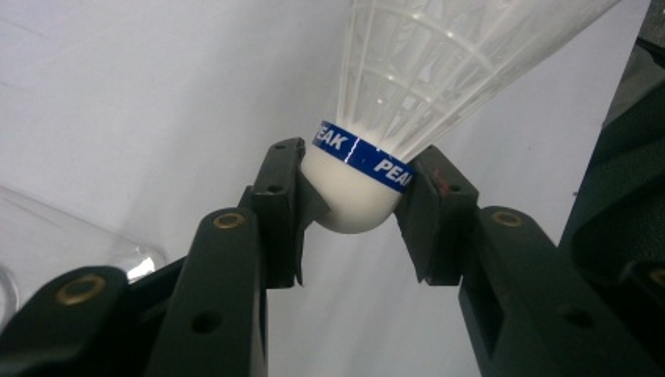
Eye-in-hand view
(1) What distance separates the spot at pixel (311, 302) from the camera? [cm]
Solution: 16.2 cm
(2) How far off is the spot at pixel (298, 120) from the spot at pixel (203, 255)? [cm]
Solution: 11.1 cm
(3) If you measured straight from the spot at pixel (521, 167) to the spot at pixel (530, 124) with a ruler, what would you get? [cm]
Solution: 2.1 cm
